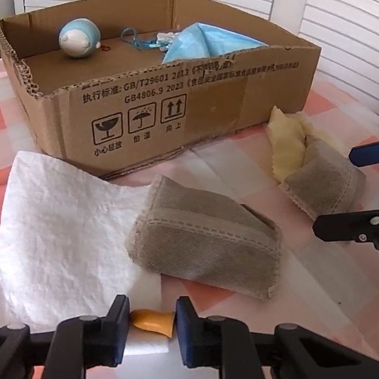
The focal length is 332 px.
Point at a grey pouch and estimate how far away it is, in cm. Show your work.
Pixel: (206, 238)
Edge pixels: (136, 219), (281, 254)
Apparent span = sqrt((281 - 136)**2 + (254 - 219)**2) = 149 px
Physical span ~ 8.6 cm
Distance = focal length * physical span / apparent span = 332 * 8.6 / 149 = 19.2 cm
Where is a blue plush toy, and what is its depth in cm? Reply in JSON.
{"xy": [80, 38], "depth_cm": 30.5}
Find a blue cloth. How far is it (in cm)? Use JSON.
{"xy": [210, 41], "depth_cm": 27.7}
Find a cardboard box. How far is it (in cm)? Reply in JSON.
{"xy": [193, 104], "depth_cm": 21.7}
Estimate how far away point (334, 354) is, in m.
0.073
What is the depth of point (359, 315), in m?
0.167
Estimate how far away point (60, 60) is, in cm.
33.3
